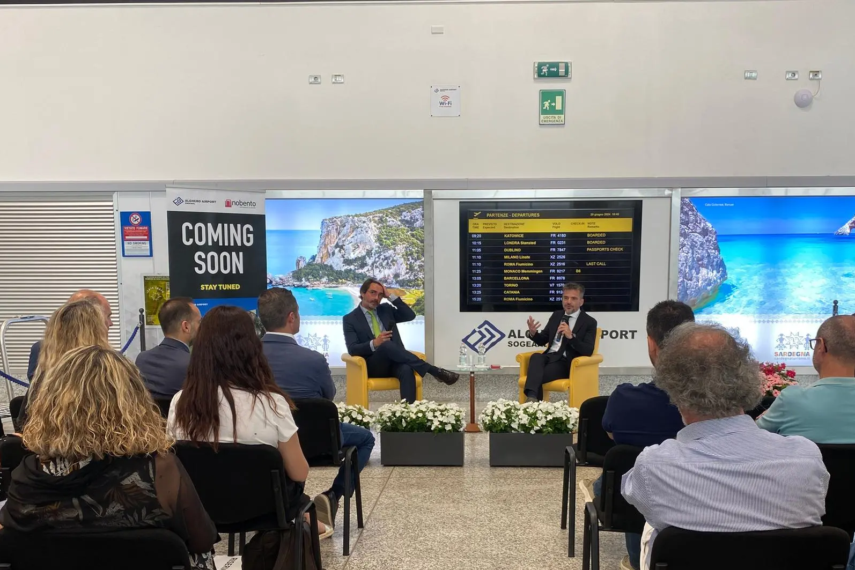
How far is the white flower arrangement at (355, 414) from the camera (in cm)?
546.1
